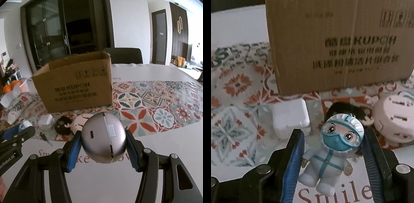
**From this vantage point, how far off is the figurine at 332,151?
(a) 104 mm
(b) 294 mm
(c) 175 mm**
a

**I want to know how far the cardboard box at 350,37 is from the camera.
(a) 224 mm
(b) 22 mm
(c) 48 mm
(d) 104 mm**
a

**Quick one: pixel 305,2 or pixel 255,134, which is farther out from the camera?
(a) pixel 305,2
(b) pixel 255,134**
b

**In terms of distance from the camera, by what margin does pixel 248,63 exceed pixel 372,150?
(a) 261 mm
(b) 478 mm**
a

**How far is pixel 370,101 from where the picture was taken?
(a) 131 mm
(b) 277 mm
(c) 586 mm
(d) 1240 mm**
b

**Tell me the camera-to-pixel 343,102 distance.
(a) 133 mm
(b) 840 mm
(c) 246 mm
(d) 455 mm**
c

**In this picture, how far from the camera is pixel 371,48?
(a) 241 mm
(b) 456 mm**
a

